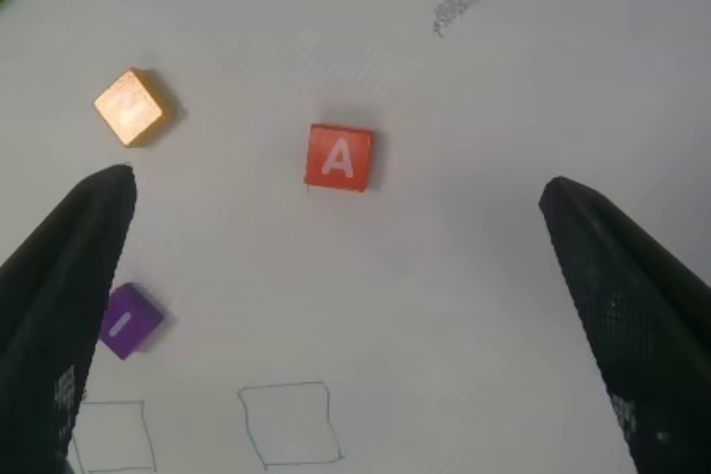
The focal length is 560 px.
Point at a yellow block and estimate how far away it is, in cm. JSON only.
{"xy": [133, 111], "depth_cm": 28.2}
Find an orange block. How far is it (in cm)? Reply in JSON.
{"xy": [341, 145], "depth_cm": 26.7}
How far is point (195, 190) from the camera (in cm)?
29.9
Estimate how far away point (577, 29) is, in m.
0.258
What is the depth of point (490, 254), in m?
0.278
